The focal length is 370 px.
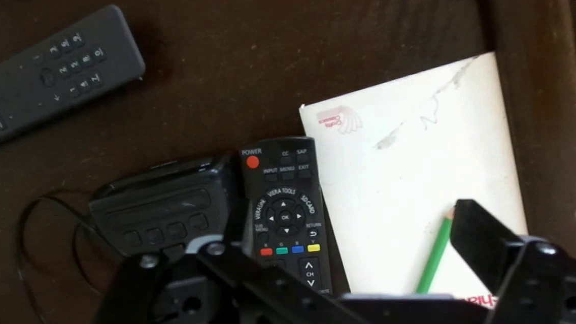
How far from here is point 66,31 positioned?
234 millimetres

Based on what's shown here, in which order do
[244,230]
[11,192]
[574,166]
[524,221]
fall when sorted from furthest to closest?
[11,192] > [524,221] > [574,166] > [244,230]

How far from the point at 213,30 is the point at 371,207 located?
160mm

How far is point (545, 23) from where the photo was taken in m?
0.211

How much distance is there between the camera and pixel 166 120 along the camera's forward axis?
0.263 meters

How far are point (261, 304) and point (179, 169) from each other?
0.181 meters

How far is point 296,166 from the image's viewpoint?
0.236 meters

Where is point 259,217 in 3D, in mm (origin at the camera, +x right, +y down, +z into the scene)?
(-19, 36, 241)

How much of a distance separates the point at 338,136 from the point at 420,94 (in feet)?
0.191

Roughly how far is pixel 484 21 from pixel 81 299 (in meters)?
0.355

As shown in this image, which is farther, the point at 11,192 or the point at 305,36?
the point at 11,192

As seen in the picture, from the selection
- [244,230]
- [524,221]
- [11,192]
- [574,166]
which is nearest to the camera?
[244,230]

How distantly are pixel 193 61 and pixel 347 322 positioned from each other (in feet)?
0.716

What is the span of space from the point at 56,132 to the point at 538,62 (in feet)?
1.051

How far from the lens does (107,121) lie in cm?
26.7

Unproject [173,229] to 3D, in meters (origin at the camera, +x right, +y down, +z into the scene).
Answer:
(-0.072, 0.042, 0.231)

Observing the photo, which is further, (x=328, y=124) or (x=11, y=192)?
(x=11, y=192)

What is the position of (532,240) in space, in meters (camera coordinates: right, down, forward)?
(0.081, 0.026, 0.124)

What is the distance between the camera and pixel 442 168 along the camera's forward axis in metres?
0.247

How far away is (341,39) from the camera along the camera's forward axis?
242 mm

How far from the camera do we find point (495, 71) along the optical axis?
0.235 meters

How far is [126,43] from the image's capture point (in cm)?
23.1

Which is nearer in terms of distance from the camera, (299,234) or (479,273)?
(479,273)
